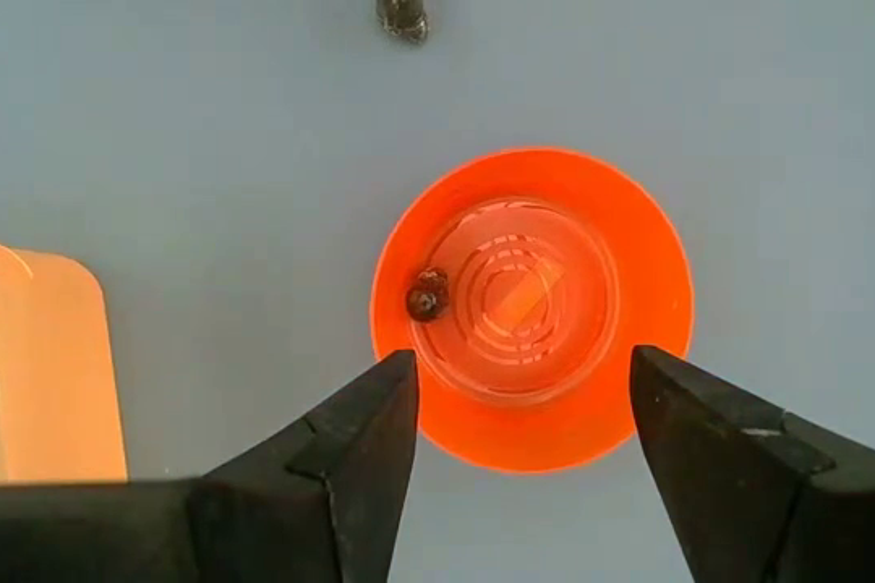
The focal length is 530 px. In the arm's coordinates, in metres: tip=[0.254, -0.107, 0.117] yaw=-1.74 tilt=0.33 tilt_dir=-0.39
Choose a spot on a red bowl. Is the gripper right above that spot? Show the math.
Red bowl: at (533, 308)
Spot straight below the gripper: (476, 323)
Error right in the image ≈ 0.025 m
Error up in the image ≈ 0.006 m
Image right, in the arm's axes = (cos(yaw), sin(yaw)) = (cos(-1.74), sin(-1.74)) = (-0.168, -0.986)
Image up, in the arm's axes = (-sin(yaw), cos(yaw)) = (0.986, -0.168)
Move = error right · image right + error up · image up = 0.025 · (-0.168, -0.986) + 0.006 · (0.986, -0.168) = (0.002, -0.026) m
New position = tip + move = (0.254, -0.107) + (0.002, -0.026) = (0.256, -0.133) m
Distance to move = √(0.002² + (-0.026)²) = 0.026 m
Lined up (within 0.02 m)? 0.026 ≥ 0.02, so no
